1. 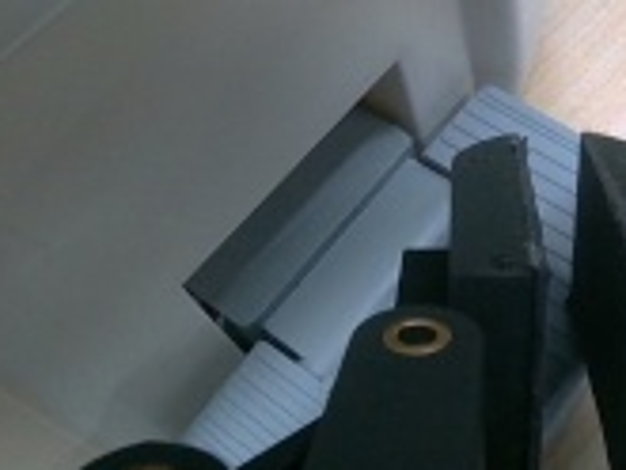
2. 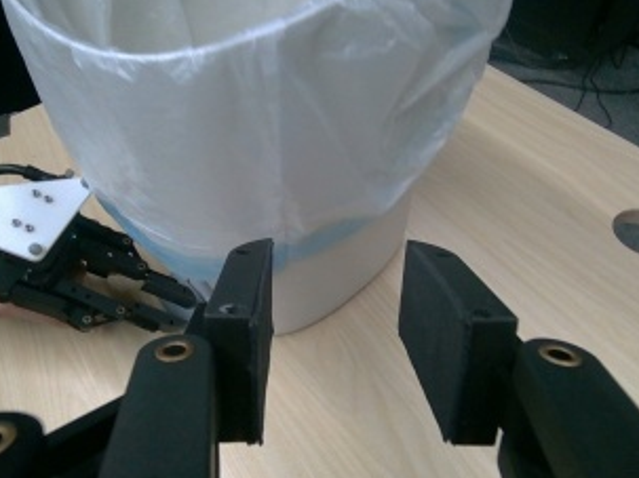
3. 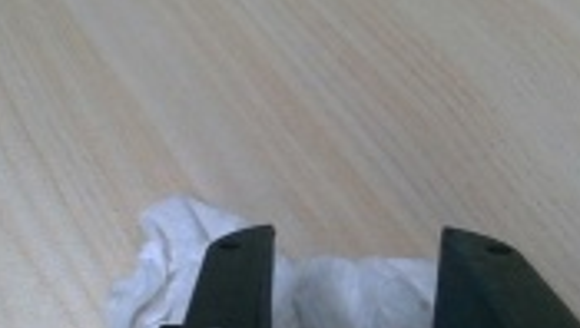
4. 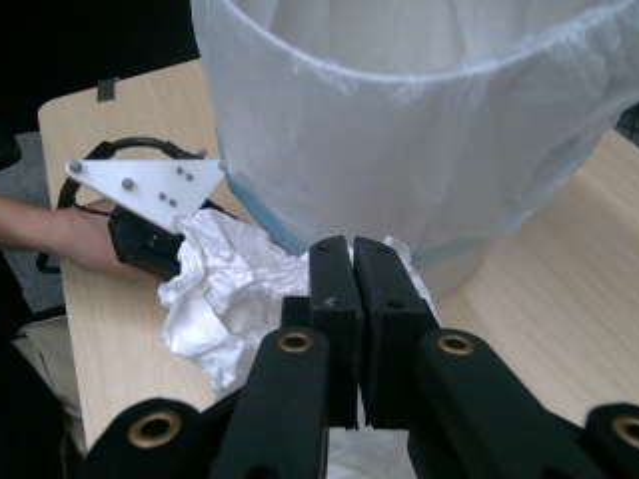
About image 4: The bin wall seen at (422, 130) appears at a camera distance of 17 cm.
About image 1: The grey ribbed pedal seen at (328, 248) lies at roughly 10 cm from the camera.
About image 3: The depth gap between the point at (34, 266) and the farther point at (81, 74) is 2 cm.
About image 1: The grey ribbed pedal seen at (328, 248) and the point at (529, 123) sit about 3 cm from each other.
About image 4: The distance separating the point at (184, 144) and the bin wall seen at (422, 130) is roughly 38 cm.
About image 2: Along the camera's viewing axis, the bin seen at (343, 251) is 29 cm out.
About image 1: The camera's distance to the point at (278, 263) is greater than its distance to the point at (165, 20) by 2 cm.
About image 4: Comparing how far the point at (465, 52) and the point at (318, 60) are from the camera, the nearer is the point at (318, 60).
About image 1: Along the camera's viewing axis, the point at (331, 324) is 10 cm out.
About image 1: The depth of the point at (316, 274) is 10 cm.
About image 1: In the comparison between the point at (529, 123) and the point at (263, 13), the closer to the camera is the point at (263, 13).
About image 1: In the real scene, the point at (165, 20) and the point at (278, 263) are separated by 3 cm, point to point.
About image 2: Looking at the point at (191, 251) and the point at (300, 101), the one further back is the point at (191, 251).
